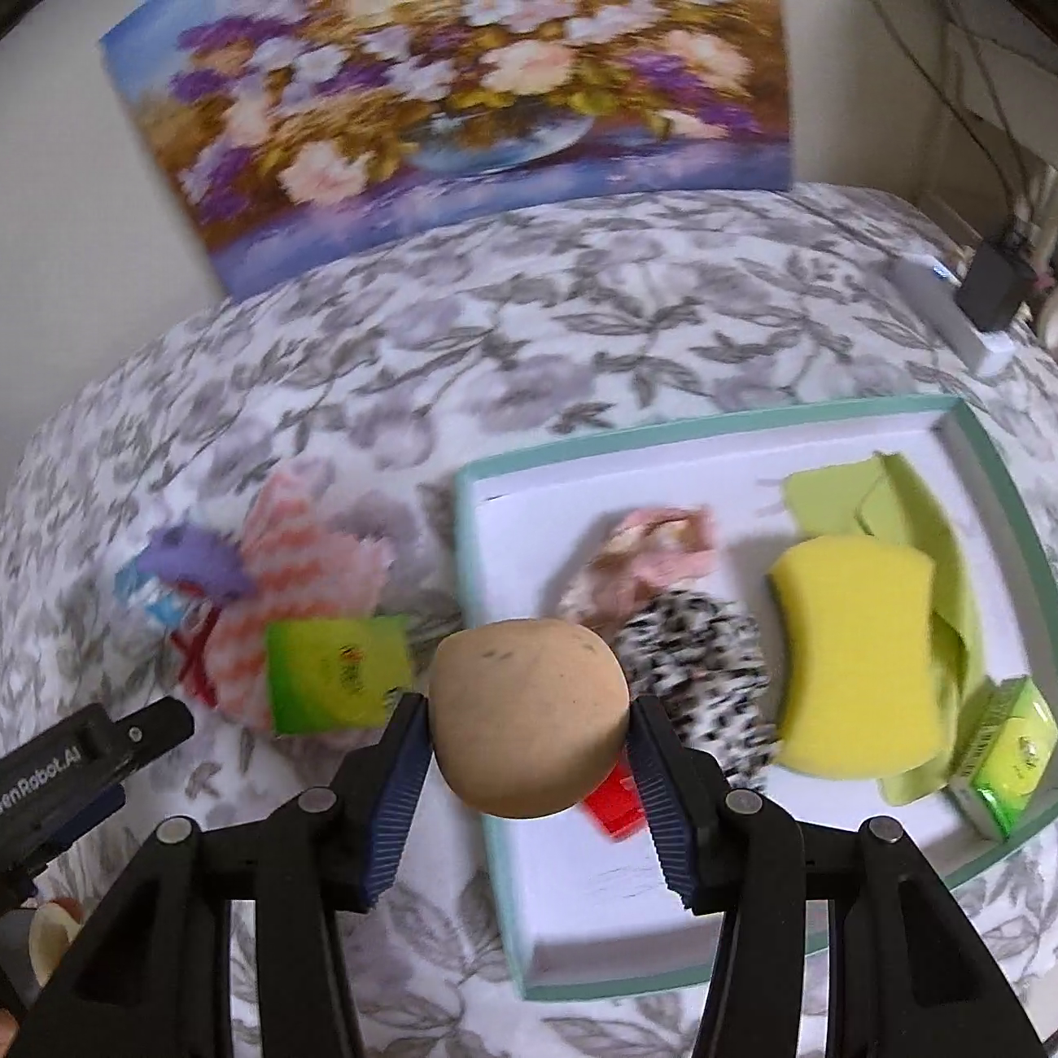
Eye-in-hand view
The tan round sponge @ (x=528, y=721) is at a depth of 10.3 cm.
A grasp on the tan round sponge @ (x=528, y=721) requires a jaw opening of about 4.5 cm.
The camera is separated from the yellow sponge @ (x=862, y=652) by 15.9 cm.
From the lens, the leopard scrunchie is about 15.5 cm away.
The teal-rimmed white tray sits 17.3 cm from the camera.
